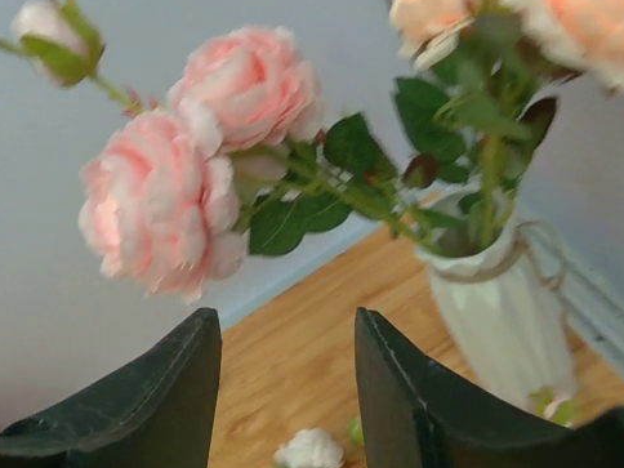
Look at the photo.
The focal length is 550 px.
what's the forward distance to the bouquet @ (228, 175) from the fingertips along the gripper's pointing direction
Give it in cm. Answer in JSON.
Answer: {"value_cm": 6.3}
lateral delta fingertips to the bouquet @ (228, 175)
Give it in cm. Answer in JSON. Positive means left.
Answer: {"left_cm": 1.6}
